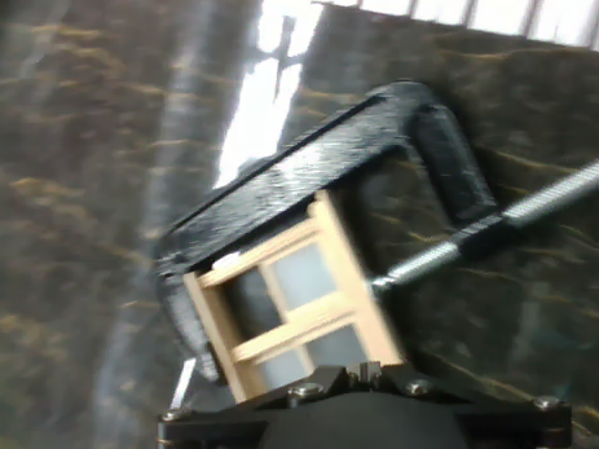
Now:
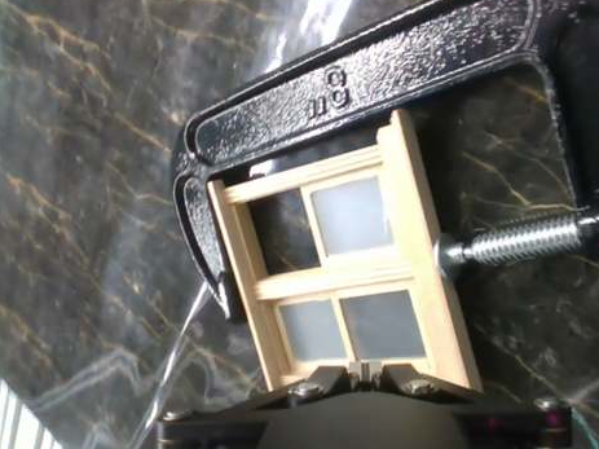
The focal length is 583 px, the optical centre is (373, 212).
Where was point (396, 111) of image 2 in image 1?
[321, 191]
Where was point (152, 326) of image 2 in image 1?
[146, 417]
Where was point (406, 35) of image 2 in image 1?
[320, 142]
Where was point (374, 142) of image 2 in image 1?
[308, 217]
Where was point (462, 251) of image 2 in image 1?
[387, 280]
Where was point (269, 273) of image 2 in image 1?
[243, 340]
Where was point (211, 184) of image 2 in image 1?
[187, 276]
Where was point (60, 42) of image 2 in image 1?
[46, 195]
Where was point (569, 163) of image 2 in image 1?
[439, 201]
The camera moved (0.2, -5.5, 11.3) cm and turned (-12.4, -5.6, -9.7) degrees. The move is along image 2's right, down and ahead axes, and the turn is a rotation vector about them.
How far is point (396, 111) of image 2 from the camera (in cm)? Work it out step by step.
In image 1: (321, 191)
Lens distortion: small
Without the rotation = (321, 191) rotated by (12.4, 5.6, 9.7) degrees = (393, 59)
Disparity in y = 59 − 111 = -52 px
Pixels from centre = 59 − 212 = -153 px
Depth = (focal length × move down − pixels from centre × move ahead) ÷ disparity = (583 × (-5.5) − (-153) × 11.3) ÷ (-52) = (-3206.5 − (-1728.9)) ÷ (-52) = -1477.6 ÷ (-52) = 28.4 cm
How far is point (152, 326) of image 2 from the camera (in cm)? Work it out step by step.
In image 1: (146, 417)
Lens distortion: small
Without the rotation = (146, 417) rotated by (12.4, 5.6, 9.7) degrees = (199, 247)
Disparity in y = 247 − 326 = -79 px
Pixels from centre = 247 − 212 = 35 px
Depth = (focal length × move down − pixels from centre × move ahead) ÷ disparity = (583 × (-5.5) − 35 × 11.3) ÷ (-79) = (-3206.5 − 395.5) ÷ (-79) = -3602 ÷ (-79) = 45.6 cm
